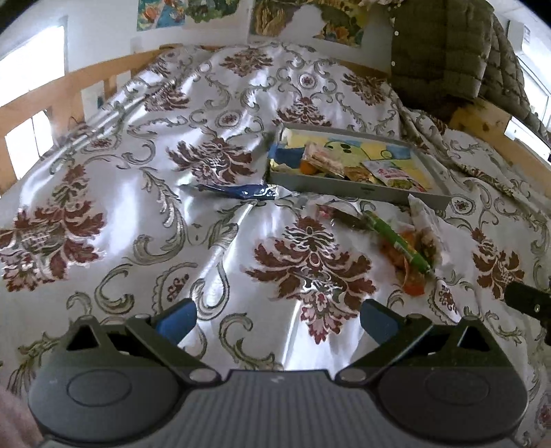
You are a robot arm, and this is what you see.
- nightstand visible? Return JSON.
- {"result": false}
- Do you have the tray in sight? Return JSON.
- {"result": true}
